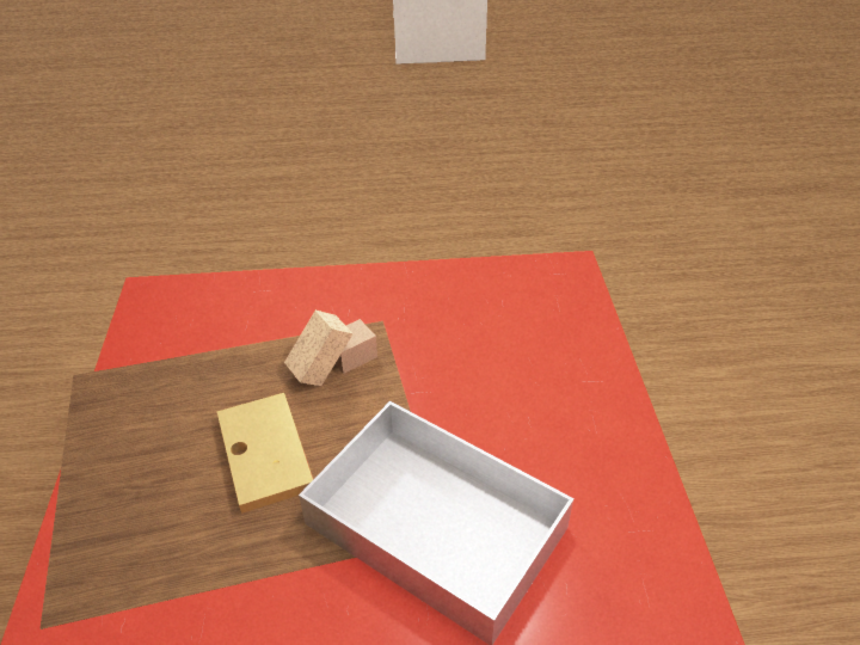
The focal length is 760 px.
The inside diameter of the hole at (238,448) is 2.5 cm.
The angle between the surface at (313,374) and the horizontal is 89°.
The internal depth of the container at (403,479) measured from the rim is 6.3 cm.
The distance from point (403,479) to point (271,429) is 21.4 cm.
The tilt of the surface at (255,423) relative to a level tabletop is 0°.
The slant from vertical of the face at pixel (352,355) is 1°.
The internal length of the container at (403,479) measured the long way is 28.9 cm.
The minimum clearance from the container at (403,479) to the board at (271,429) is 2.5 cm.
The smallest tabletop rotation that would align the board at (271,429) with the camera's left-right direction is 69°.
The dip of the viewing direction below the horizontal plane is 43°.
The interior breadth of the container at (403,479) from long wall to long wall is 18.9 cm.
